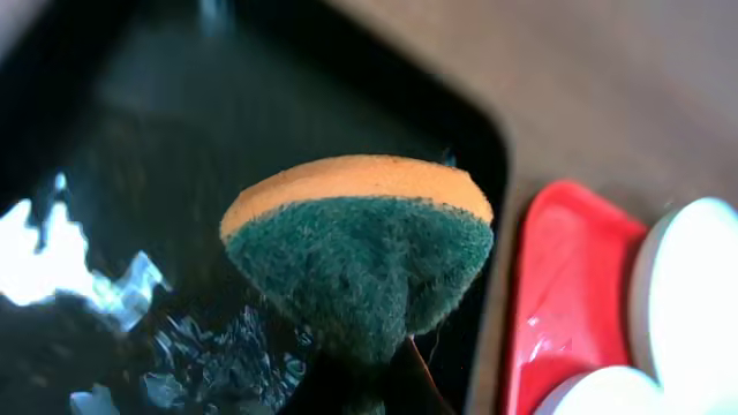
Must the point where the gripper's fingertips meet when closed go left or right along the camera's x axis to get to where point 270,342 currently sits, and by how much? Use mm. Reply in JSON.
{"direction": "left", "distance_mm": 42}

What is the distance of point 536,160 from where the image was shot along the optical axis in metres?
0.28

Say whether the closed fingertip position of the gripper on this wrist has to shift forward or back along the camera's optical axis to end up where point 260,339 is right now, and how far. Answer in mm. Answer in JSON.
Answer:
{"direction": "forward", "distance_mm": 64}

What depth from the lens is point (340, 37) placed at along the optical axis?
17.0 cm

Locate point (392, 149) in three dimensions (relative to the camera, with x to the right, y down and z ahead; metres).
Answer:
(0.013, -0.033, 0.210)

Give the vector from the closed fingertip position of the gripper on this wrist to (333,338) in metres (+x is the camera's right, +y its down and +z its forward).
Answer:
(-0.007, -0.007, -0.017)

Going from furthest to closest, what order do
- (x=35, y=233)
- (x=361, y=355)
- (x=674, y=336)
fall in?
(x=674, y=336) → (x=35, y=233) → (x=361, y=355)

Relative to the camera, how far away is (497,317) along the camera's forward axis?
226 mm

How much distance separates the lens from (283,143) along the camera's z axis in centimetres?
18.1

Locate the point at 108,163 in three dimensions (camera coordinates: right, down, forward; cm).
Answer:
(-10.2, -1.8, 14.5)

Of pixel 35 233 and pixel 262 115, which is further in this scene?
pixel 262 115

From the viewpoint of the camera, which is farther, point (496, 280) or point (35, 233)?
point (496, 280)

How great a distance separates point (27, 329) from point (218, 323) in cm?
6.1

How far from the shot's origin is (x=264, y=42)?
7.17 inches

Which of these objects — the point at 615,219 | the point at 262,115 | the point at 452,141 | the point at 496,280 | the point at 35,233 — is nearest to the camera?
the point at 35,233

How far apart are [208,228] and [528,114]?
23.8 centimetres

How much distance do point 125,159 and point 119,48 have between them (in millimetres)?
47

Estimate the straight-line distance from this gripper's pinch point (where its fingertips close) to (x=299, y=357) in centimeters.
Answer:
8.3

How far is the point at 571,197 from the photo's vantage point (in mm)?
261

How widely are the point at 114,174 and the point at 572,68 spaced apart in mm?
344

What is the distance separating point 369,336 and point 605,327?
0.27 meters

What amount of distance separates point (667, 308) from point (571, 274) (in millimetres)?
118

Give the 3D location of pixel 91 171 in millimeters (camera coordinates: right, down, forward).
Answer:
(-106, -14, 142)

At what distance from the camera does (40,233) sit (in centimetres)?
13.1

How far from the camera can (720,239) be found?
1.057 ft

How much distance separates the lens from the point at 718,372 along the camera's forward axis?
318mm

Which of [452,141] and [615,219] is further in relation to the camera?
[615,219]
